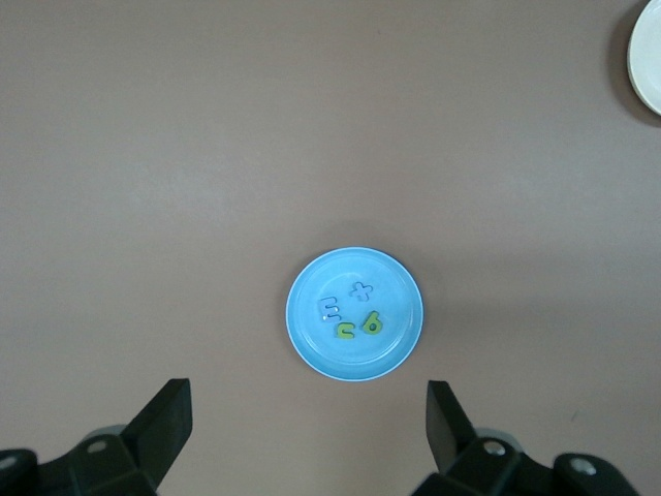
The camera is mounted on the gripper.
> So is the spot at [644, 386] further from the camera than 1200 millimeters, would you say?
no
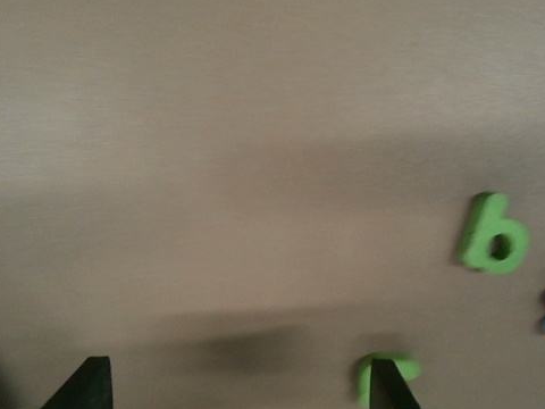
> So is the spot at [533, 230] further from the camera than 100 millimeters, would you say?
yes
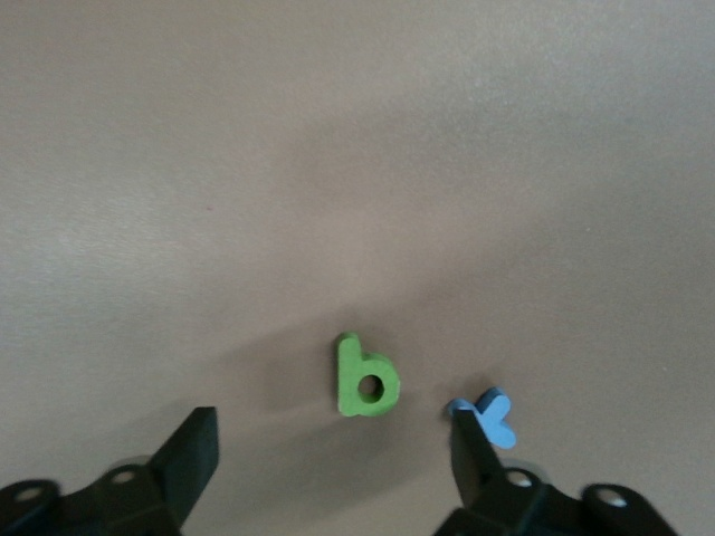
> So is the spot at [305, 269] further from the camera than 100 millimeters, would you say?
yes
